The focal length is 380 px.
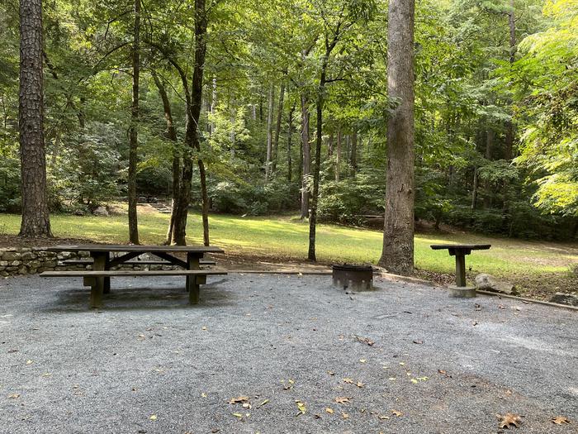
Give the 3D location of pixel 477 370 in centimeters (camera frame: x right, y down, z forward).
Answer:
(144, 118, 294)

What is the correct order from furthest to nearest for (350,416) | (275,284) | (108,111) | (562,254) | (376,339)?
1. (562,254)
2. (108,111)
3. (275,284)
4. (376,339)
5. (350,416)

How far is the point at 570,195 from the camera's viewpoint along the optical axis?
8477mm

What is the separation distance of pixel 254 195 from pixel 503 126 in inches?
604

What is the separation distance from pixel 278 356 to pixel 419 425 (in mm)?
1234

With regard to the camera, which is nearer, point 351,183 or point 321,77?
point 321,77

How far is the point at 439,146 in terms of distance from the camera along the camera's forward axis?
889 cm

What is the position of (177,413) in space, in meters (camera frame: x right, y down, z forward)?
(-0.63, 1.11, 2.16)

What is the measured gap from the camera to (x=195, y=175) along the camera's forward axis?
25.0 meters

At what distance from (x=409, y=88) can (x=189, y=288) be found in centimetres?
555

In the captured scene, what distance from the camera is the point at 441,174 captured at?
22.0m

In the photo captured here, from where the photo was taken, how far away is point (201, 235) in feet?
46.2

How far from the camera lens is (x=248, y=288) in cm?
582

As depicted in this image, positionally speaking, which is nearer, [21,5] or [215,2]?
[21,5]

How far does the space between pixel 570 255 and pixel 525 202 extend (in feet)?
19.4

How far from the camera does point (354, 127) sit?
795 cm

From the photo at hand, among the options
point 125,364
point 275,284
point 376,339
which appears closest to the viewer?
point 125,364

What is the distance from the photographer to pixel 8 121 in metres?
11.2

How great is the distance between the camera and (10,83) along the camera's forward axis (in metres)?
8.52

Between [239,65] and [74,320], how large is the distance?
6777mm

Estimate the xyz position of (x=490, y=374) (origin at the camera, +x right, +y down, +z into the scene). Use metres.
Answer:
(1.51, 1.18, 2.88)

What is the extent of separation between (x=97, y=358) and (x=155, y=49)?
8.17 m

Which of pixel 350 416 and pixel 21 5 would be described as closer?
pixel 350 416
